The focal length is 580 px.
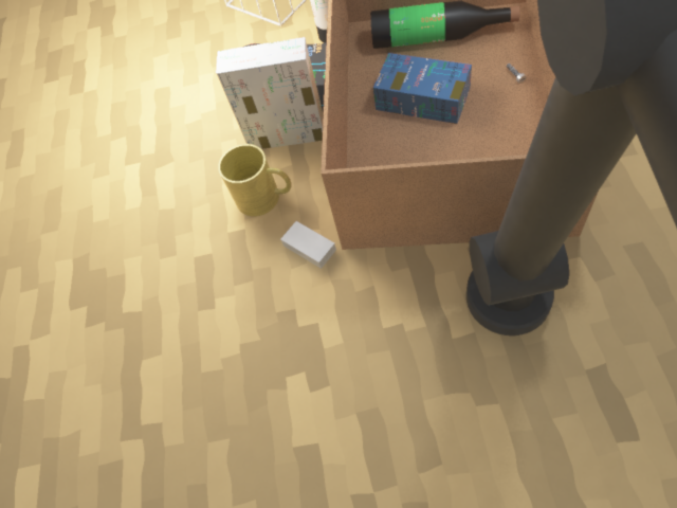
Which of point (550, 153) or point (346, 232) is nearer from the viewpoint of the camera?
point (550, 153)

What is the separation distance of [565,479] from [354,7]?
101.9 cm

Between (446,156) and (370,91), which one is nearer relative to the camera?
(446,156)

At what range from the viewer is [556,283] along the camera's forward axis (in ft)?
2.612

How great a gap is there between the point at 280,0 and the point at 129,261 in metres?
0.747

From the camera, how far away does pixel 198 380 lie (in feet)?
3.082

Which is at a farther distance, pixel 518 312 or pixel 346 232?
pixel 346 232

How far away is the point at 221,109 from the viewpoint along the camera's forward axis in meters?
1.240

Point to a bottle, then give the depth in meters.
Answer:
(434, 22), 1.180 meters

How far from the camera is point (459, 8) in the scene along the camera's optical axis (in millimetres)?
1172

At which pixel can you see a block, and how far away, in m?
(309, 245), 1.010 m

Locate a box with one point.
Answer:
[422,88]

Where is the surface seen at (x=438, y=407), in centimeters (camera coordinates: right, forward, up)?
(14.9, 86.3, -22.9)

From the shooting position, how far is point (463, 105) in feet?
3.732

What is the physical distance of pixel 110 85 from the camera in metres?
1.333

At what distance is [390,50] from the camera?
1249 millimetres

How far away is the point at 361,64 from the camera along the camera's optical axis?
1242 millimetres

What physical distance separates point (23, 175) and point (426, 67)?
34.47 inches

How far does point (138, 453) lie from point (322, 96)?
733mm

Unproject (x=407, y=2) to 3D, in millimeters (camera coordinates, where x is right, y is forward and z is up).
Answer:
(151, 1265, 550)
